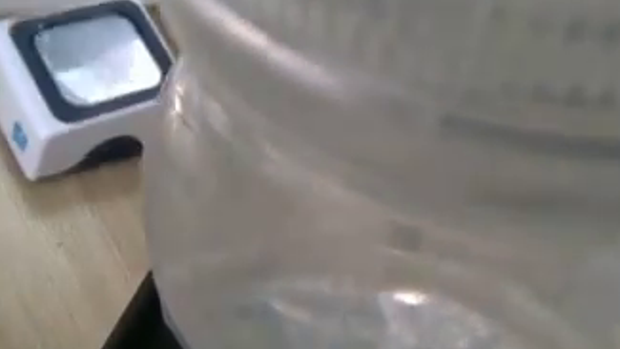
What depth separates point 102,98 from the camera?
0.431 m

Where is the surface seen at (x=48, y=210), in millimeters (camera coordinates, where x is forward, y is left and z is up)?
(439, 180, -26)

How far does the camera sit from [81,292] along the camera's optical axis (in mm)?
419

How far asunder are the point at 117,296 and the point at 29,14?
0.226m

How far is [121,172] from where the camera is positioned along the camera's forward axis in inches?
18.99

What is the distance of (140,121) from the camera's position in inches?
17.57

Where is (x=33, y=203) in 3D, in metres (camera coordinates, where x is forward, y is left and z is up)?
(0.437, 0.190, -0.020)

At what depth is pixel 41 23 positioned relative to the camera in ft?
1.448

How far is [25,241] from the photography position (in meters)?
0.420

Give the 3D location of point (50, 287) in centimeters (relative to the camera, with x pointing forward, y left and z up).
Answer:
(41.2, 16.9, -7.4)

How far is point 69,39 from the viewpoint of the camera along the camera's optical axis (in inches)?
17.46

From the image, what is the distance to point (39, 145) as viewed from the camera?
0.413 meters

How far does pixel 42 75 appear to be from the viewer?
422 mm
